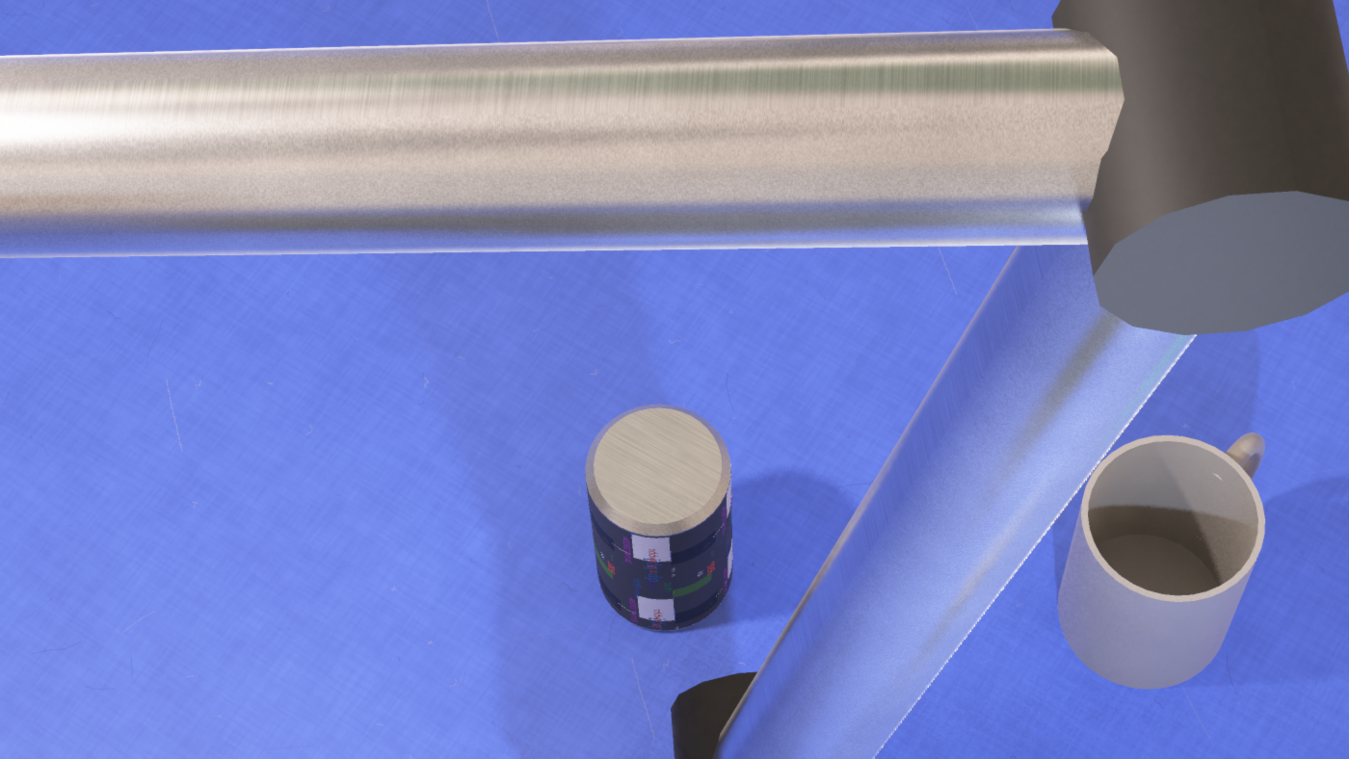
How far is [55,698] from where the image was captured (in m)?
1.336

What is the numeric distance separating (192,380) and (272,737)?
0.200 meters

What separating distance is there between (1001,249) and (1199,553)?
196 millimetres

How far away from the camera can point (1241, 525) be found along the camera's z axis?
4.194ft

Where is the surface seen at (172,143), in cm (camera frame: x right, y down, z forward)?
(-13.3, -6.2, 73.1)

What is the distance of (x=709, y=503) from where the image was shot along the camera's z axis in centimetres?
124.2

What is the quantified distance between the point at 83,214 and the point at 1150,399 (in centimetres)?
76.7

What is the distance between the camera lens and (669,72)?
2.342 ft

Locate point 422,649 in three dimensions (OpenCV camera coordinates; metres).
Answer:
(-0.122, 0.131, 1.343)

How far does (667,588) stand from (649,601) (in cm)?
1.8

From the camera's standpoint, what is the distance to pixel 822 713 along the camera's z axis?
1011 millimetres

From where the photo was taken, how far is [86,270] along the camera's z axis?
1445mm

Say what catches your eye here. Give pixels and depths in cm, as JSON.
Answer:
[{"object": "can", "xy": [661, 515], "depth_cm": 123.9}]

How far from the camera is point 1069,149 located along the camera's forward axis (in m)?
0.692

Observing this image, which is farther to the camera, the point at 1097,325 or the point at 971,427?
the point at 971,427

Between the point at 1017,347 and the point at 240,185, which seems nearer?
the point at 240,185

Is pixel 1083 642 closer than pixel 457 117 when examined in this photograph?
No

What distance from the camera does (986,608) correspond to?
937 millimetres
